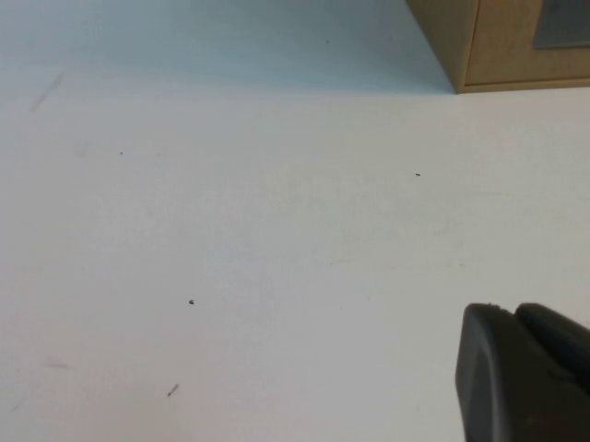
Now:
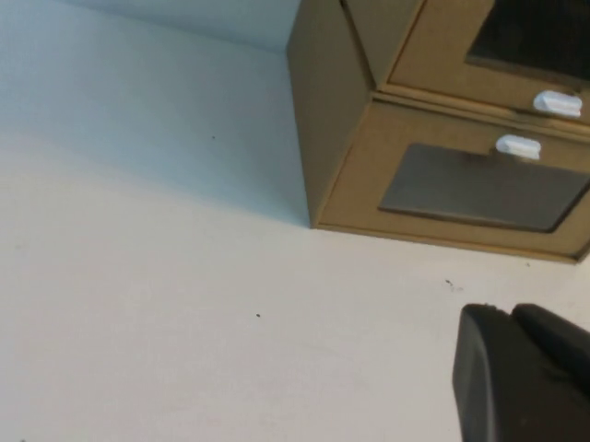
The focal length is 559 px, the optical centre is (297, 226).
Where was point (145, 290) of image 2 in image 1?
[286, 172]
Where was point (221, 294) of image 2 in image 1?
[368, 164]
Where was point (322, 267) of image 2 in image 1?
[478, 124]
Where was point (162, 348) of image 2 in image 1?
[316, 217]
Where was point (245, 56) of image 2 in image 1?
out of view
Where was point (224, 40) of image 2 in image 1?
out of view
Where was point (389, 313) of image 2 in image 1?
[575, 151]
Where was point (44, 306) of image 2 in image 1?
[189, 198]
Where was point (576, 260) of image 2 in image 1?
out of view
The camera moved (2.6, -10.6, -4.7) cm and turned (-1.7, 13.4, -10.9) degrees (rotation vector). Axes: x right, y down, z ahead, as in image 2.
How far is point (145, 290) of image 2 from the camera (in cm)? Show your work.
Same point in image 1: (286, 172)
Lens distortion: small
Corrected for the turn = (286, 172) rotated by (1.7, -13.4, 10.9) degrees = (165, 139)
Disparity in y = 139 - 290 = -151 px
Pixels from centre = 139 - 226 = -87 px
Depth = (focal length · move down - pixels from centre · move ahead) / disparity = (559 · (-10.6) - (-87) · (-4.7)) / (-151) = (-5925.4 - 408.9) / (-151) = -6334.3 / (-151) = 41.9 cm
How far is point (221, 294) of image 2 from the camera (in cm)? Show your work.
Same point in image 1: (368, 164)
Lens distortion: small
Corrected for the turn = (368, 164) rotated by (1.7, -13.4, 10.9) degrees = (250, 150)
Disparity in y = 150 - 294 = -144 px
Pixels from centre = 150 - 226 = -76 px
Depth = (focal length · move down - pixels from centre · move ahead) / disparity = (559 · (-10.6) - (-76) · (-4.7)) / (-144) = (-5925.4 - 357.2) / (-144) = -6282.6 / (-144) = 43.6 cm
